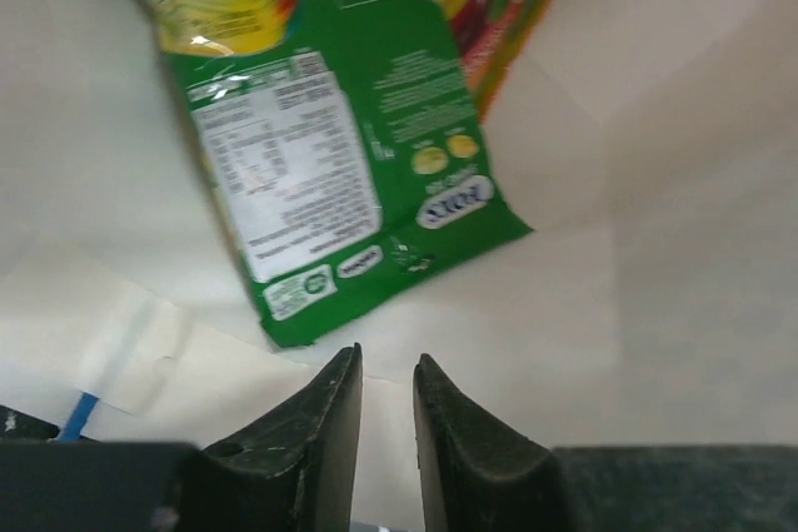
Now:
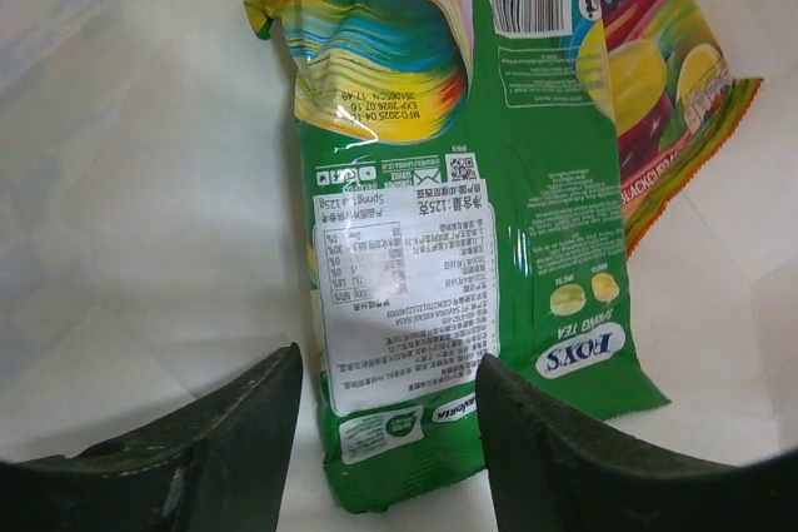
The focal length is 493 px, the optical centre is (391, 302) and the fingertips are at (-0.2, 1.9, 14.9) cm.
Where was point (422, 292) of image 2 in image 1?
[300, 172]
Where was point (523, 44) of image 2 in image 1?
out of view
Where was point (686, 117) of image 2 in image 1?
out of view
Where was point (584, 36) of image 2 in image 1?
out of view
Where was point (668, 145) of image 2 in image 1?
[497, 18]
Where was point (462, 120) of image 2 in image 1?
[300, 26]
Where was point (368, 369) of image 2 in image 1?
[274, 241]
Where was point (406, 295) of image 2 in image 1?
[288, 177]
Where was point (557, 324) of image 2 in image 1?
[424, 182]
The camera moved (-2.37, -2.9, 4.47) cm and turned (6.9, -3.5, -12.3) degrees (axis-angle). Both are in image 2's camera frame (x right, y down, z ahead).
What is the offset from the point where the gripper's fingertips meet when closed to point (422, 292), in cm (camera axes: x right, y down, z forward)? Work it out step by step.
Same point in image 1: (300, 172)
Lens distortion: small
Without the rotation = (300, 172) rotated by (-6.9, 3.5, 12.3) degrees = (355, 222)
Shift in y = 222 - 292 = -70 px
Pixels from centre = 222 - 302 = -80 px
Depth = (focal length * move down - pixels from centre * move ahead) / shift = (493 * (-2.9) - (-80) * 4.47) / (-70) = (-1429.7 - (-357.6)) / (-70) = -1072.1 / (-70) = 15.3 cm
Right of the camera = (x - centre x) * depth / focal length = (422 - 391) * 15.3 / 493 = 1.0 cm
Down from the camera = (y - centre y) * depth / focal length = (292 - 302) * 15.3 / 493 = -0.3 cm
From the fingertips = (right, down, depth) - fingertips = (1.0, -0.3, 15.3) - (-0.2, 1.9, 14.9) = (1.2, -2.2, 0.4) cm
Between the fingers? no
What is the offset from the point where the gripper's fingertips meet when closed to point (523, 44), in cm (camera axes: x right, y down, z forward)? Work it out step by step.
Same point in image 1: out of view, so can't triangulate
Estimated depth ≈ 16.2 cm
Right of the camera = (x - centre x) * depth / focal length = (523 - 391) * 16.2 / 493 = 4.3 cm
Down from the camera = (y - centre y) * depth / focal length = (44 - 302) * 16.2 / 493 = -8.5 cm
From the fingertips = (right, down, depth) - fingertips = (4.3, -8.5, 16.2) - (-0.2, 1.9, 14.9) = (4.5, -10.4, 1.3) cm
Between the fingers? no
